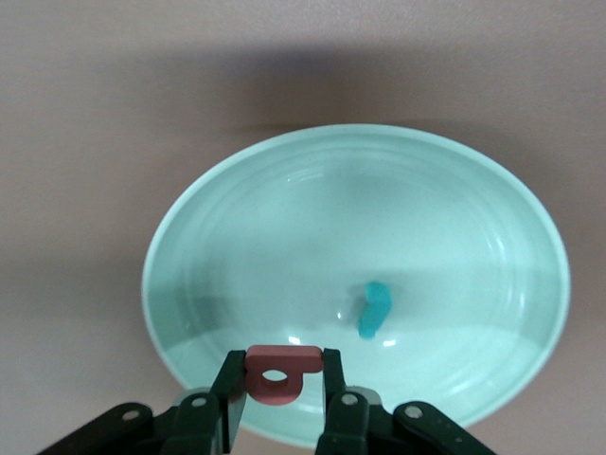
Does the green plate measure wider than 10 cm across? Reply YES or NO.
Answer:
YES
What depth would a depth sensor at the camera report for the green plate (cm)?
Answer:
17.9 cm
